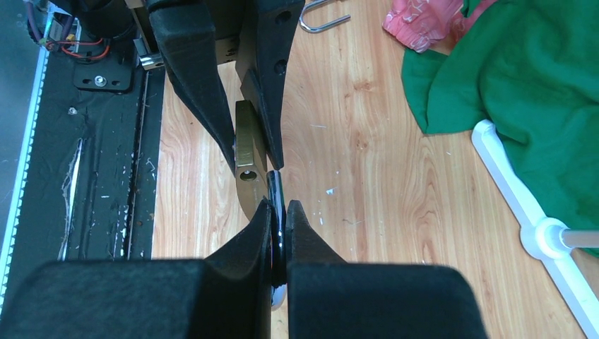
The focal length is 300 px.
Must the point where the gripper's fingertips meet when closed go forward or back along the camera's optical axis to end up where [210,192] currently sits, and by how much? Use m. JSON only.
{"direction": "forward", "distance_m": 0.241}

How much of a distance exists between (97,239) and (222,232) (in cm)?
14.6

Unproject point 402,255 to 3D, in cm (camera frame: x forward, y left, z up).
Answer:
(40.7, -14.3, -11.8)

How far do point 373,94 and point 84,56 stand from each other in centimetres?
39.8

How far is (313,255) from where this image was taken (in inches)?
3.20

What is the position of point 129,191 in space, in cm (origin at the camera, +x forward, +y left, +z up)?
(37.9, 21.0, -3.0)

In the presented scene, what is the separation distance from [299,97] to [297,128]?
47 mm

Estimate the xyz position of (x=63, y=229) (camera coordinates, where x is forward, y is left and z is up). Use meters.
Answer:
(0.353, 0.274, -0.073)

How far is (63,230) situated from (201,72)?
1.112ft

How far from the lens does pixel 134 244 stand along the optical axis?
368 millimetres

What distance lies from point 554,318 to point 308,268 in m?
0.559

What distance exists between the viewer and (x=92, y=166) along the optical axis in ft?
1.232

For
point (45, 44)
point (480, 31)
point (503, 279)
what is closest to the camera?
point (480, 31)

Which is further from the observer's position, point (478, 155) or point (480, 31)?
point (478, 155)

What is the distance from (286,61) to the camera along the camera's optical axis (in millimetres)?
154

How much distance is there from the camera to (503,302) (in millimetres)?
413

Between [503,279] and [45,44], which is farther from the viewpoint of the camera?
[503,279]

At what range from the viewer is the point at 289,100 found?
43.2 cm

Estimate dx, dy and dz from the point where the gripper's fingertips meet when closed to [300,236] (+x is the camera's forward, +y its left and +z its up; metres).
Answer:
(-0.053, -0.007, -0.002)

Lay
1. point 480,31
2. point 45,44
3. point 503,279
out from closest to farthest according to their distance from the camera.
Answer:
point 480,31
point 45,44
point 503,279

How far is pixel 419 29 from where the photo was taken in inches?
17.17

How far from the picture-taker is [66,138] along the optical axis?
37.4 cm

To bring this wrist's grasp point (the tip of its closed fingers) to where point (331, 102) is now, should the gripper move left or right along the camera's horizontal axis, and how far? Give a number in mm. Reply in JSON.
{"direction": "right", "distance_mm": 56}

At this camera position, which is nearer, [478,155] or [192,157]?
[192,157]

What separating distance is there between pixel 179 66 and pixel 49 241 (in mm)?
350

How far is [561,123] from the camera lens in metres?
0.377

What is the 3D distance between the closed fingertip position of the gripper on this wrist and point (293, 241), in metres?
0.058
